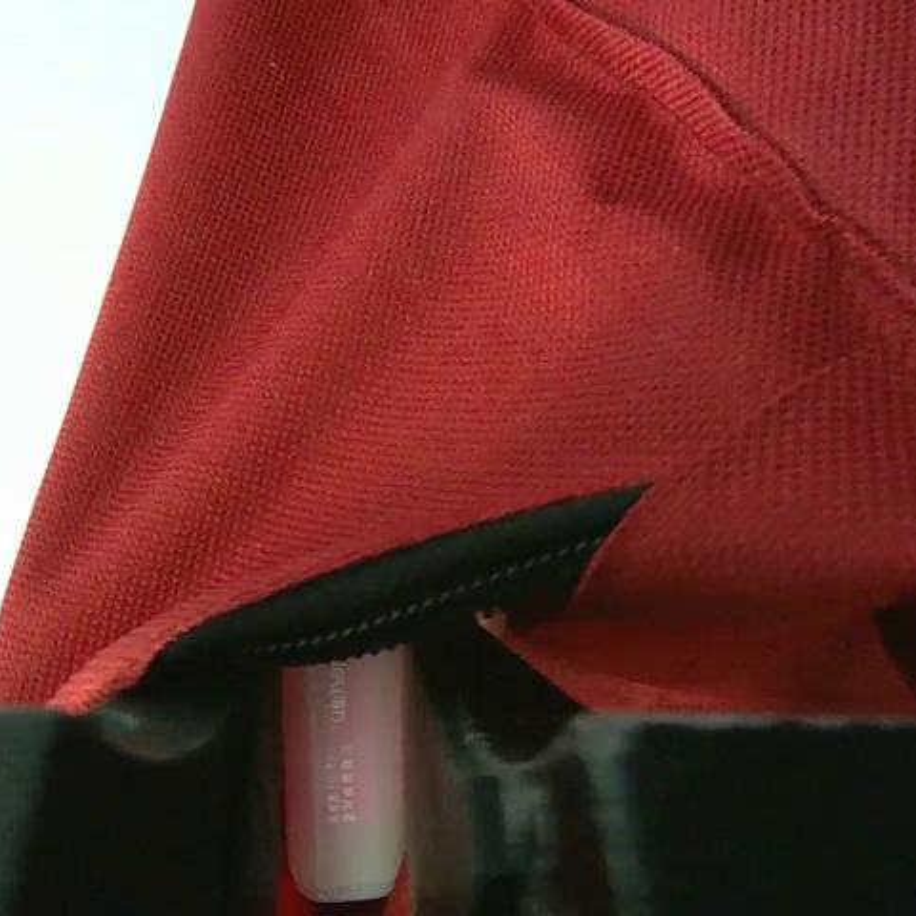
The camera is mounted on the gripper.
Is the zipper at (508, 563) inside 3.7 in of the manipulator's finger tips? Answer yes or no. yes
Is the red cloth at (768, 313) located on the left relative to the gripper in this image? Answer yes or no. no
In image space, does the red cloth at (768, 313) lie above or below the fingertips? above
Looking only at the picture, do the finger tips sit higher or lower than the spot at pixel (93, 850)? higher
